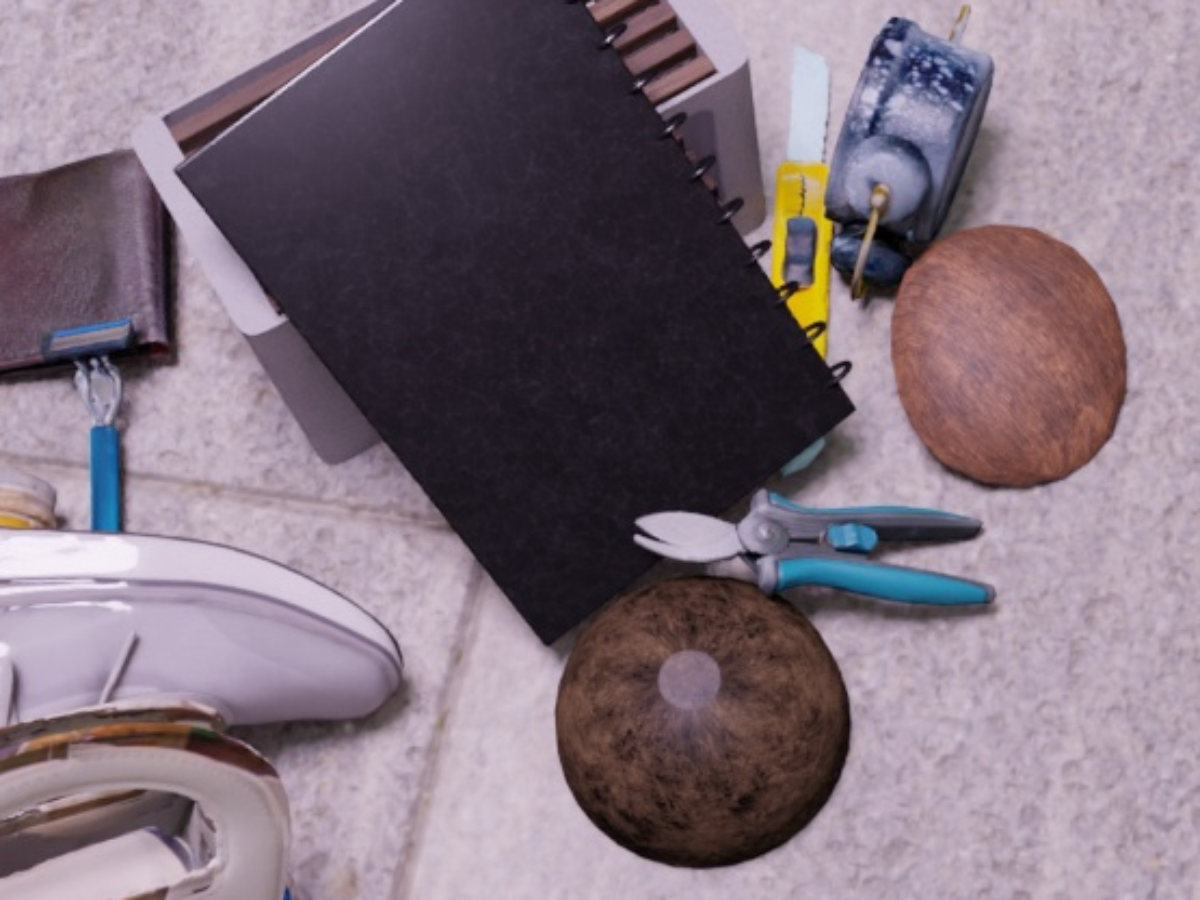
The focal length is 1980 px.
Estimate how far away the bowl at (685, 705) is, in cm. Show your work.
Endpoints: (555, 722), (851, 722)
Actual size ~ 11.7 cm
Size in the image = 851 - 555 = 296 px
Depth = focal length * actual size / size in the image = 1980 * 11.7 / 296 = 78.3 cm
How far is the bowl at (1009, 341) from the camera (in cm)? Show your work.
Endpoints: (1013, 225), (1013, 489)
Actual size ~ 10.9 cm
Size in the image = 489 - 225 = 264 px
Depth = focal length * actual size / size in the image = 1980 * 10.9 / 264 = 81.8 cm
